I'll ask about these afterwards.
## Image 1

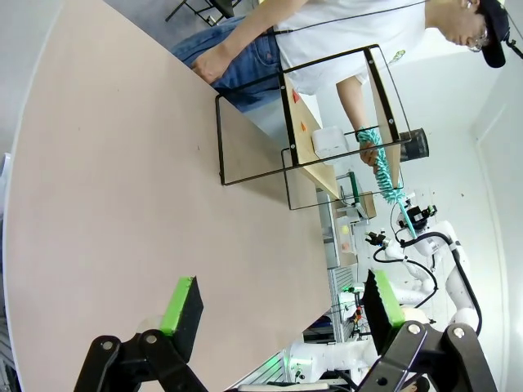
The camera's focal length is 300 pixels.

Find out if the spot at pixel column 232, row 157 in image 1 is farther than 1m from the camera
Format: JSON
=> {"result": false}
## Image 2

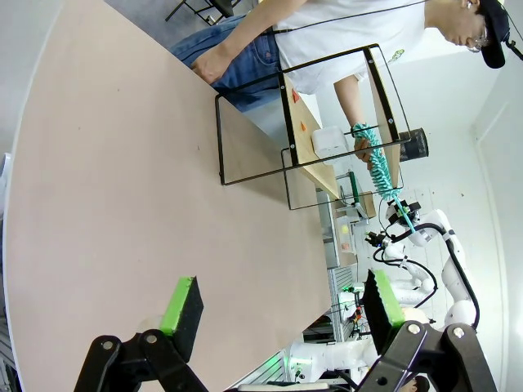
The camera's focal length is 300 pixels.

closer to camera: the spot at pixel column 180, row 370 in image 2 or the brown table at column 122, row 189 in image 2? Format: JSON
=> {"result": "spot at pixel column 180, row 370 in image 2"}
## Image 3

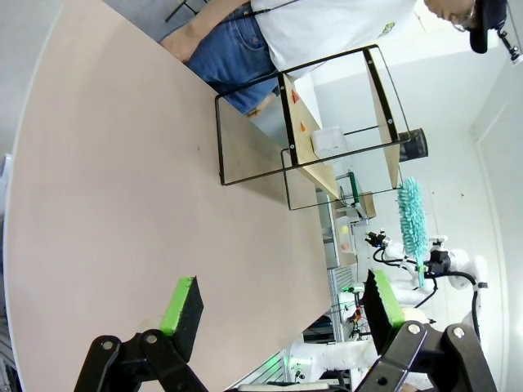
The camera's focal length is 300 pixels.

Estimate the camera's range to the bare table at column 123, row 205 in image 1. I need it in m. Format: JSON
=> {"result_m": 0.34}
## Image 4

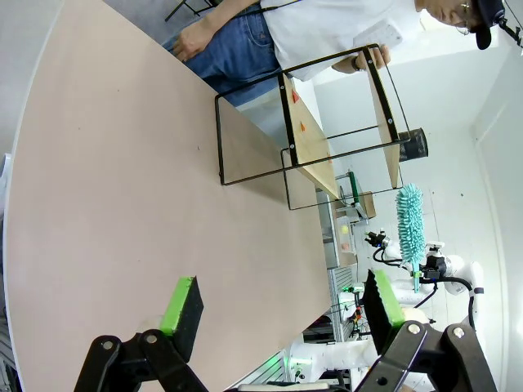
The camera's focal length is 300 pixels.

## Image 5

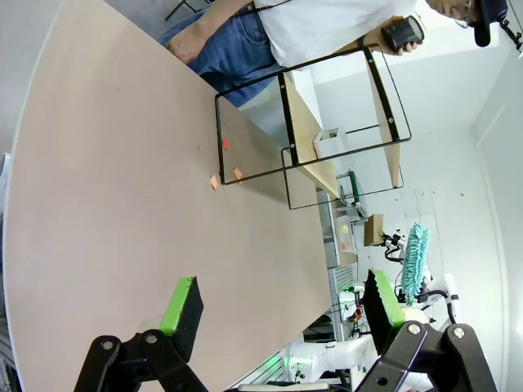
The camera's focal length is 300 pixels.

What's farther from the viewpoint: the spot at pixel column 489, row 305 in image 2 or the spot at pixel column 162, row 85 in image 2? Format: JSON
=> {"result": "spot at pixel column 489, row 305 in image 2"}
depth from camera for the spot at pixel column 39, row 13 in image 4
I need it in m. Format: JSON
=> {"result_m": 0.23}
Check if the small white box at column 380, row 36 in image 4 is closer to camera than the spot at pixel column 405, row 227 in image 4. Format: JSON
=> {"result": true}
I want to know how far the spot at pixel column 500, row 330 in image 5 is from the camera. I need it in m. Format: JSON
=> {"result_m": 2.26}
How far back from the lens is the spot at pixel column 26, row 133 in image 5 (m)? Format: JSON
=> {"result_m": 0.23}
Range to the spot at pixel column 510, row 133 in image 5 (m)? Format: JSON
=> {"result_m": 1.91}
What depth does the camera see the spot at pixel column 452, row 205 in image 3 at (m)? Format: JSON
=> {"result_m": 2.79}
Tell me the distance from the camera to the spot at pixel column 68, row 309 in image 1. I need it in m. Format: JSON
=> {"result_m": 0.24}
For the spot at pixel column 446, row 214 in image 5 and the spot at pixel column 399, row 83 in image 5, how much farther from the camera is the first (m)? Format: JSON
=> {"result_m": 0.77}
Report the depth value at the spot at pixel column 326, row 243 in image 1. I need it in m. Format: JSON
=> {"result_m": 2.14}
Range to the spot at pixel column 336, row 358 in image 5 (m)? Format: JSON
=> {"result_m": 0.95}
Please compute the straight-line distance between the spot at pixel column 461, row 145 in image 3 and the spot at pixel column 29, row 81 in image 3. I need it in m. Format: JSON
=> {"result_m": 3.62}
